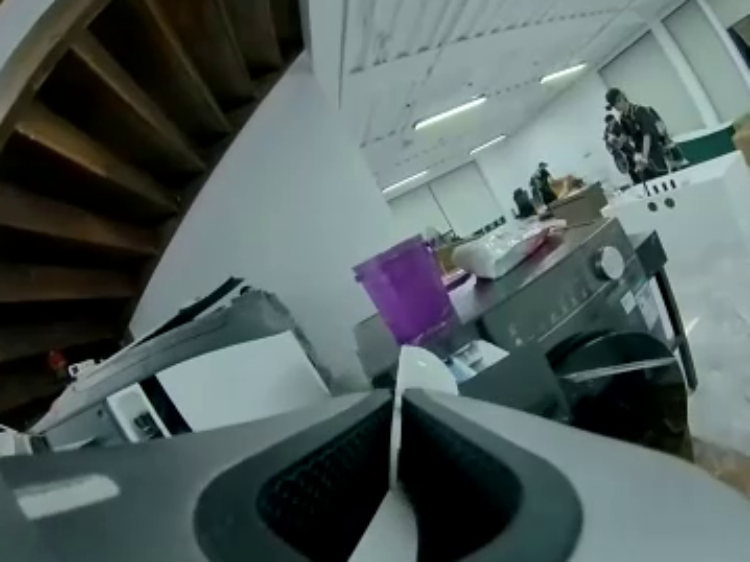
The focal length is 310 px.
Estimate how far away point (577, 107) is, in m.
4.84
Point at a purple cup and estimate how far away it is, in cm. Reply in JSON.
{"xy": [404, 287], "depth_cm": 57.7}
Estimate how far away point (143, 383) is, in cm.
44.2
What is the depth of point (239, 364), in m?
0.54
